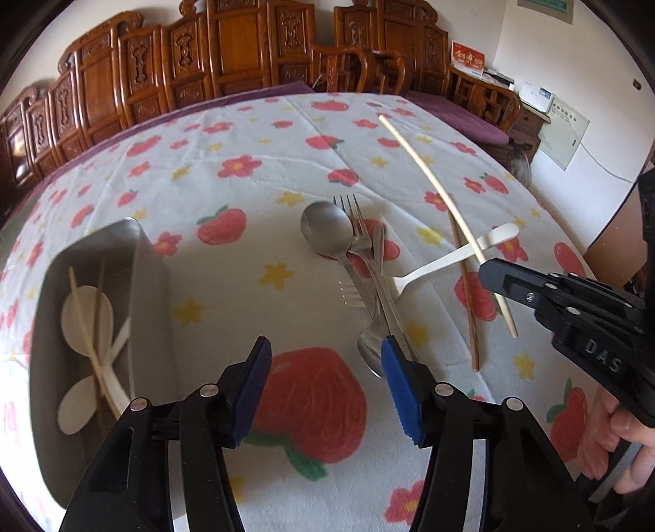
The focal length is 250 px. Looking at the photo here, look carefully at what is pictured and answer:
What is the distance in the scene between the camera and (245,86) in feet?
2.766

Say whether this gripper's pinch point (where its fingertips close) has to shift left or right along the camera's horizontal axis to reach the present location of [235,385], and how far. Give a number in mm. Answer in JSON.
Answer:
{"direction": "left", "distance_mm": 33}

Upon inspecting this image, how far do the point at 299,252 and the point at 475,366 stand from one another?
6.49 inches

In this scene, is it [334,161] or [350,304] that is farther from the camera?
[334,161]

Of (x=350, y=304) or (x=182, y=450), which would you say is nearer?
(x=182, y=450)

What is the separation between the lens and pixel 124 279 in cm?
17.2

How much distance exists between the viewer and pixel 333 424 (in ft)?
0.436

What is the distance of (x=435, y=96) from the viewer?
995mm

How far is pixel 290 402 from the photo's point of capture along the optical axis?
139 mm

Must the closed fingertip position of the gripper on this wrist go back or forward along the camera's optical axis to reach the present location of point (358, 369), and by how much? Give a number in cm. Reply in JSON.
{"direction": "forward", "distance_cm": 2.3}

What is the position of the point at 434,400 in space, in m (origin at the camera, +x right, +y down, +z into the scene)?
(0.036, 0.041, 0.072)

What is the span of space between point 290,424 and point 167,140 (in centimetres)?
48.0

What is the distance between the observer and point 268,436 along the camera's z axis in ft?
0.412

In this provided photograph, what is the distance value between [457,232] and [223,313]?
228 millimetres

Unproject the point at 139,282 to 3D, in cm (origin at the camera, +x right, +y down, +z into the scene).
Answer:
(-11.5, 0.3, 12.3)

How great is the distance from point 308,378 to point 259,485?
0.078 m

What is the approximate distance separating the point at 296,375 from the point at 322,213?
12.8 centimetres

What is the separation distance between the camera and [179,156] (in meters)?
0.297

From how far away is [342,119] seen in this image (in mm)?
379

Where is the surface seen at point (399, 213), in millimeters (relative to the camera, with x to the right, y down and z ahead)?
(73, -65, 239)

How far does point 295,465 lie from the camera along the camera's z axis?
0.383ft

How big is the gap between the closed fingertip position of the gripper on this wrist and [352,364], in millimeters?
36

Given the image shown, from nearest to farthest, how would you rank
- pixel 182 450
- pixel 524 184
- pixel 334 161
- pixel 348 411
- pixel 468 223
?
1. pixel 182 450
2. pixel 348 411
3. pixel 468 223
4. pixel 334 161
5. pixel 524 184

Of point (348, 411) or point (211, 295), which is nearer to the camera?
point (348, 411)

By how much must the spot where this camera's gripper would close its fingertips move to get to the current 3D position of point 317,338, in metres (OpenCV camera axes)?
(-0.006, 0.005, 0.034)

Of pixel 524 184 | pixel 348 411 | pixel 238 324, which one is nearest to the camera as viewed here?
pixel 348 411

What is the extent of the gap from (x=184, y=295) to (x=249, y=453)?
12.6 cm
